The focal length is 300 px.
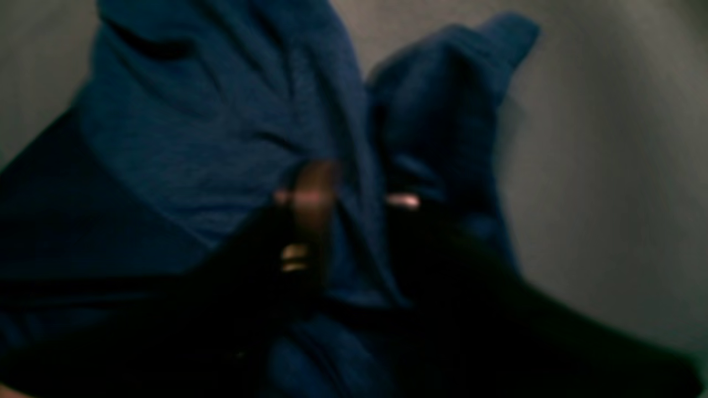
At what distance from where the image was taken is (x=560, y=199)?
0.325 feet

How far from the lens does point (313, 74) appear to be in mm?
113

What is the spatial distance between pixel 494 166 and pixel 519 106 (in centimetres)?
2.4

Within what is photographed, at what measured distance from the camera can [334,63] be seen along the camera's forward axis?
0.111 m

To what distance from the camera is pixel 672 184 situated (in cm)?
9.0

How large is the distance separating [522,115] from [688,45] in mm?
52

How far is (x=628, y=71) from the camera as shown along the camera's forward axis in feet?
0.315

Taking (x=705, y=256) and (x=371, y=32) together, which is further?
(x=371, y=32)

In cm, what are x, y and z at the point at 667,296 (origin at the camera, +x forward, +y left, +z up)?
(8.8, -9.2, -2.8)

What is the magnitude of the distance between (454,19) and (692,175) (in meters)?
0.092

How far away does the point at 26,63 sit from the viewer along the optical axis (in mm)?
222

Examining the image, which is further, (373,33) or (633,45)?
(373,33)

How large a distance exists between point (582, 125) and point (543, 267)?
0.048 metres

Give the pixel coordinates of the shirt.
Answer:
(183,138)

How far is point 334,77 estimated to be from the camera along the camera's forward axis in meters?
0.110

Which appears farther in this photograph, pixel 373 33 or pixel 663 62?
pixel 373 33

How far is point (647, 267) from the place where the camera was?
0.090 meters

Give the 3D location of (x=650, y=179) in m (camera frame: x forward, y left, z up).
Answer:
(0.092, -0.091, 0.006)
